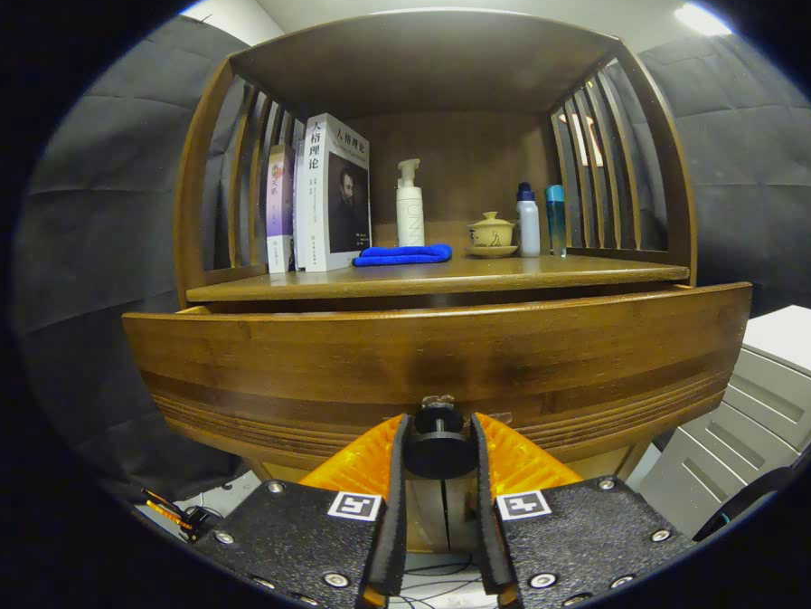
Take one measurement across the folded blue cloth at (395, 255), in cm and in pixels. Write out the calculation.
Actual size: about 14.6 cm
Edges: (354, 258), (451, 252)
Size in the image = sqrt((451 - 354)^2 + (258 - 252)^2) = 97 px
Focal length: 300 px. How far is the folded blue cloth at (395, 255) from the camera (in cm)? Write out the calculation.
Depth = focal length * actual size / size in the image = 300 * 14.6 / 97 = 45.2 cm
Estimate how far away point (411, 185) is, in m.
0.459
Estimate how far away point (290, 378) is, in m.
0.154
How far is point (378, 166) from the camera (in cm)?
53.6
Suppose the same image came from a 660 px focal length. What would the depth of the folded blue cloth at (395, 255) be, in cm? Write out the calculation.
Depth = focal length * actual size / size in the image = 660 * 14.6 / 97 = 99.3 cm
